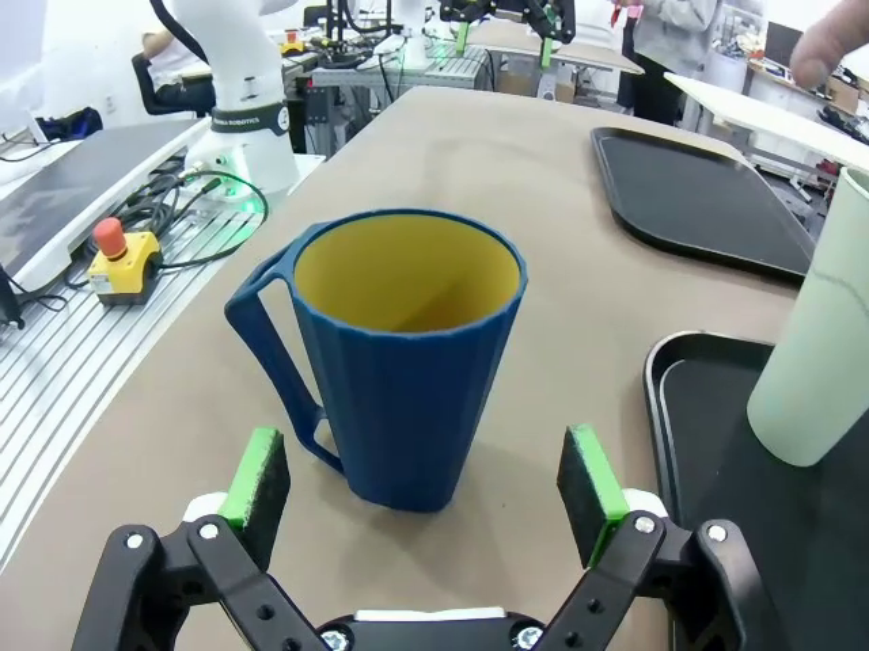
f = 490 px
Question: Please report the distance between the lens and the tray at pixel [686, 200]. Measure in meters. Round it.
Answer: approx. 0.50 m

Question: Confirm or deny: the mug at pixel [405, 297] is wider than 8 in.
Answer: no

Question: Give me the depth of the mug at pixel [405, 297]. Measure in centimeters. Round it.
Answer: approx. 21 cm

